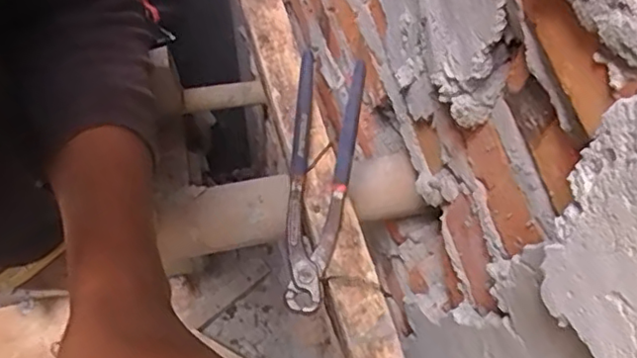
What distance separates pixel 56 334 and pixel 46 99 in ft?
5.940

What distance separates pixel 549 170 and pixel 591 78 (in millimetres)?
88

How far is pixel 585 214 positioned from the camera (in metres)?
0.244

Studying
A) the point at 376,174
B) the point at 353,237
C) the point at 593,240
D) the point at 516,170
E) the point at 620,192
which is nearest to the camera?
the point at 620,192

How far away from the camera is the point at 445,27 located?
37.7 centimetres

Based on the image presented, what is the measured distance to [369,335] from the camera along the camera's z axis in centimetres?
45.3

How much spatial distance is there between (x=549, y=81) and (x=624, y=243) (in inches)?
3.73

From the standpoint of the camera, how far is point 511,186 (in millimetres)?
368

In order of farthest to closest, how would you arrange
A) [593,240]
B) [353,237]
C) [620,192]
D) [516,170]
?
[353,237]
[516,170]
[593,240]
[620,192]

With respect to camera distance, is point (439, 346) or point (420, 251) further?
point (420, 251)

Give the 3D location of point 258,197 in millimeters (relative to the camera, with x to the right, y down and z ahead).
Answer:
(-53, 16, 550)

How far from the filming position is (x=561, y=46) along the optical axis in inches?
10.20

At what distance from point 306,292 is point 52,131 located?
22.0 cm

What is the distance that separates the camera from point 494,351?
0.414 metres

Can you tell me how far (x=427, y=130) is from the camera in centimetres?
49.1

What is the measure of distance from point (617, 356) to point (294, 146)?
0.306m

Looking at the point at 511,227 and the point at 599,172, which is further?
the point at 511,227

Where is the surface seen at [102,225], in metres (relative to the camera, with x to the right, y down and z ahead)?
(-0.083, 0.018, 0.238)

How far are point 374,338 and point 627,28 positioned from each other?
303mm

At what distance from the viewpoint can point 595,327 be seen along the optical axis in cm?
25.0

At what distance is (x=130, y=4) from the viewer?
338mm

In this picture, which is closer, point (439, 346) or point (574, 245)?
point (574, 245)

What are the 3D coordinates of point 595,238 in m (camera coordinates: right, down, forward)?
(0.107, 0.023, 0.239)
